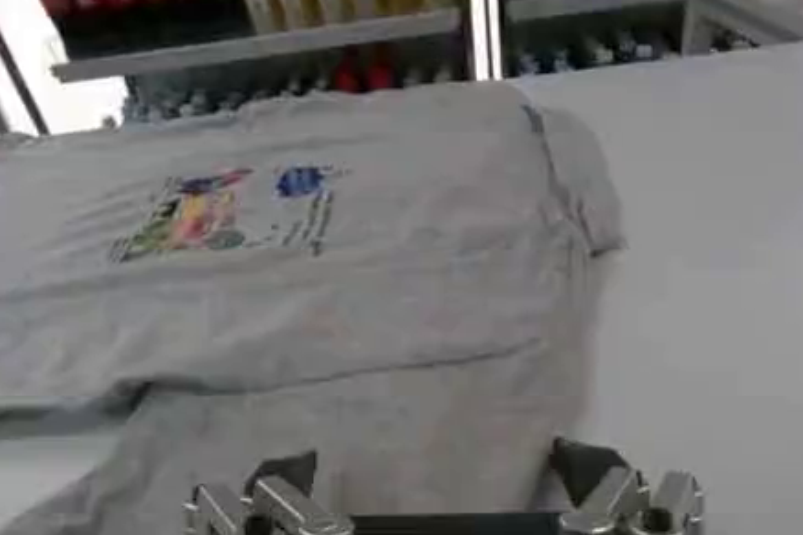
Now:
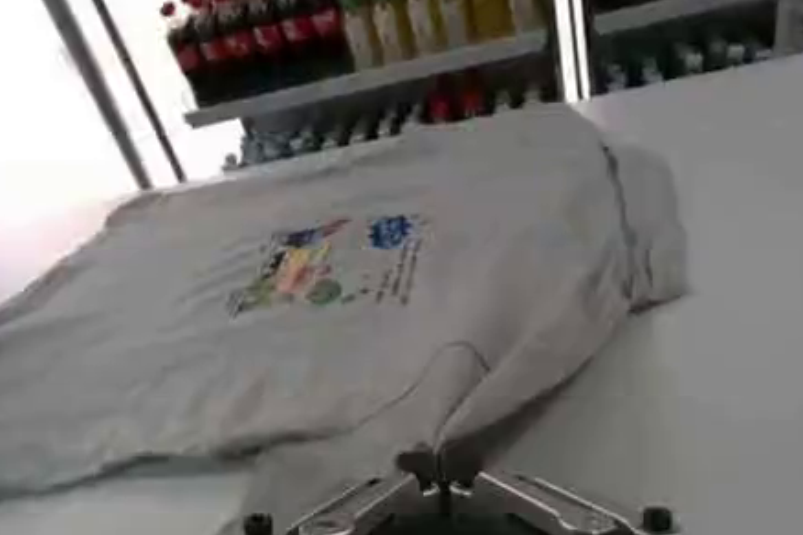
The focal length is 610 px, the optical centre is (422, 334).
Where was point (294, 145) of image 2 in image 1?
[183, 111]
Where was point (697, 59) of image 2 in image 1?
[607, 54]
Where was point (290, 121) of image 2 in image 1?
[180, 84]
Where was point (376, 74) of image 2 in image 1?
[278, 40]
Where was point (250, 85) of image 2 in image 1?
[131, 39]
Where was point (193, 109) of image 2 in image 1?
[62, 61]
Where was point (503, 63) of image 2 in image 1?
[414, 40]
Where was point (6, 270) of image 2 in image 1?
out of view
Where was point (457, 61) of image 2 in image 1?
[366, 34]
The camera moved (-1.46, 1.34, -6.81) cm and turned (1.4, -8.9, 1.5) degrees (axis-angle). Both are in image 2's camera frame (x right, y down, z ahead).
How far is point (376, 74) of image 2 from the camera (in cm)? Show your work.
Same point in image 1: (278, 40)
Lens distortion: small
Without the rotation = (278, 40) rotated by (-1.4, 8.9, -1.5) degrees = (369, 68)
Disparity in x = 369 − 376 = -7 px, too small to triangulate
Estimated depth ≈ 136.4 cm
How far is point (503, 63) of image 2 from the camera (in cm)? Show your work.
Same point in image 1: (414, 40)
Lens distortion: small
Without the rotation = (414, 40) rotated by (-1.4, 8.9, -1.5) degrees = (501, 55)
Disparity in y = 55 − 63 = -8 px, too small to triangulate
Estimated depth ≈ 147.7 cm
